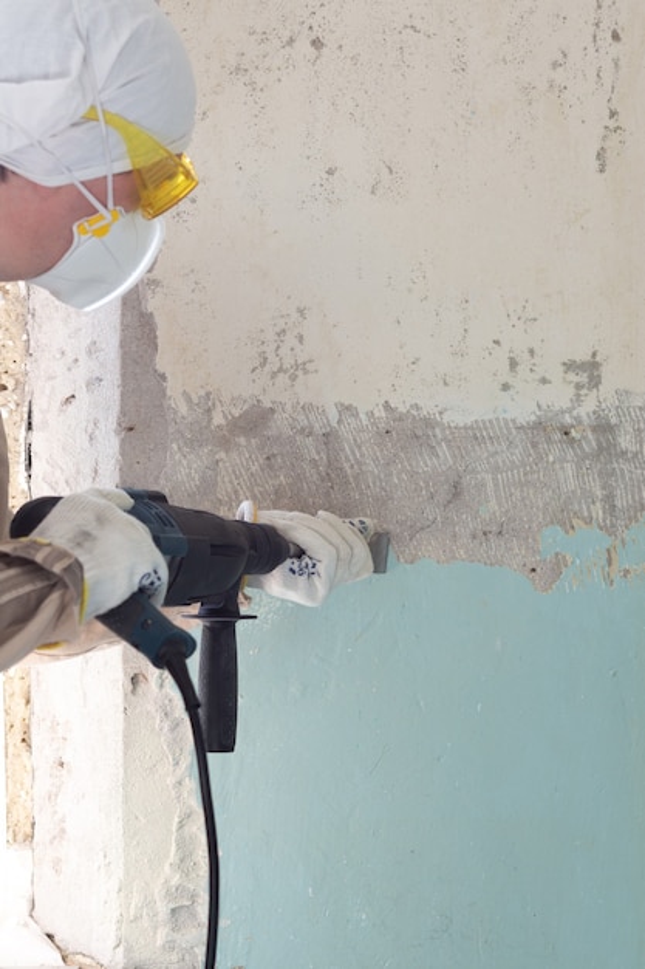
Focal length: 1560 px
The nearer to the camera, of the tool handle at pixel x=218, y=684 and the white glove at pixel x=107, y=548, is the white glove.
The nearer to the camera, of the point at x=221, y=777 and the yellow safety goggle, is the yellow safety goggle.
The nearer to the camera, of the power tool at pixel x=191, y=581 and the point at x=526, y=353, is the power tool at pixel x=191, y=581.
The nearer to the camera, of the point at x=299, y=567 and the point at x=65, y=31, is the point at x=65, y=31.
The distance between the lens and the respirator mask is 1.41 meters.
